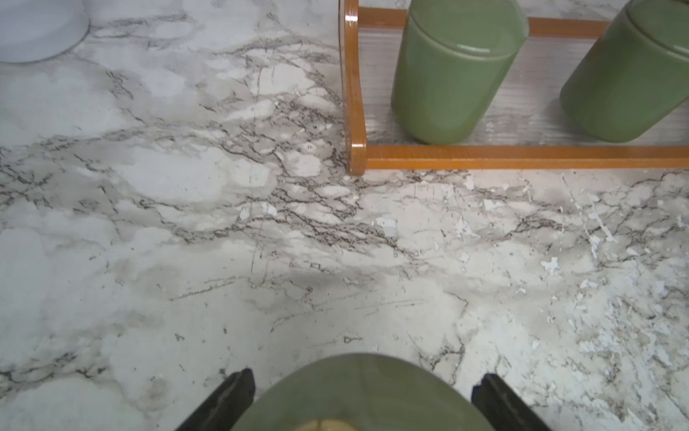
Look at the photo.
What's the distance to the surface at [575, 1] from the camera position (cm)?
37.2
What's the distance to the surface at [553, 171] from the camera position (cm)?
23.8
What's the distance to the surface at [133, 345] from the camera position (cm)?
16.6
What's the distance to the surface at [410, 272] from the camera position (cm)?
19.2
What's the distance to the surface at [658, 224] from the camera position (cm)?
21.8
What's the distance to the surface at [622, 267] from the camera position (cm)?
20.0
